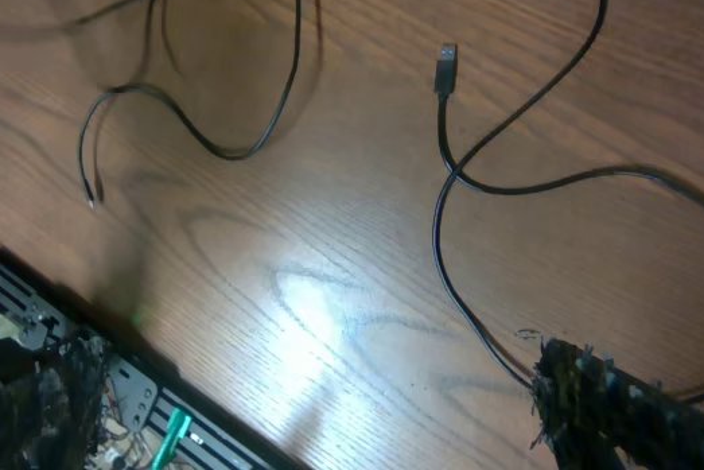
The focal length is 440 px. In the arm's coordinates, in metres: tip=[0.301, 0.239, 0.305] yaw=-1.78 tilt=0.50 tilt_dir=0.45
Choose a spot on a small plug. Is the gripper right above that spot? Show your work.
Small plug: pixel (448, 61)
Spot straight below the gripper: (421, 253)
Offset right in the image ≈ 0.021 m
Offset up in the image ≈ 0.165 m
Image right, in the arm's axes = (cos(yaw), sin(yaw)) = (cos(-1.78), sin(-1.78)) = (-0.208, -0.978)
Image up, in the arm's axes = (-sin(yaw), cos(yaw)) = (0.978, -0.208)
Move = offset right × image right + offset up × image up = 0.021 × (-0.208, -0.978) + 0.165 × (0.978, -0.208) = (0.157, -0.055) m
Goal = tip + move = (0.301, 0.239) + (0.157, -0.055) = (0.458, 0.184) m
Distance to move = √(0.157² + (-0.055)²) = 0.166 m
Lined up (within 0.02 m)? 0.166 ≥ 0.02, so no
